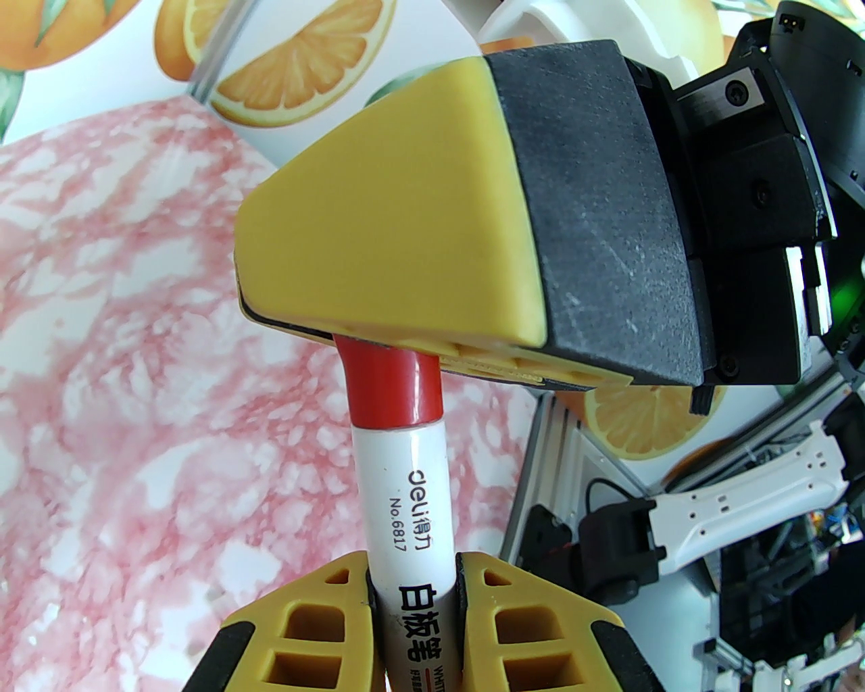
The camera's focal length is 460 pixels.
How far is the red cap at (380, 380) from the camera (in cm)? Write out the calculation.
Physical size ~ 1.5 cm
Endpoints: (346, 383), (440, 377)
Apparent size = sqrt((440 - 346)**2 + (383 - 377)**2) = 94 px
Depth = focal length * physical size / apparent size = 460 * 1.5 / 94 = 7.3 cm
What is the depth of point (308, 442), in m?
0.364
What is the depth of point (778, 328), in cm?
6.2
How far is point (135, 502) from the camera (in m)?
0.244
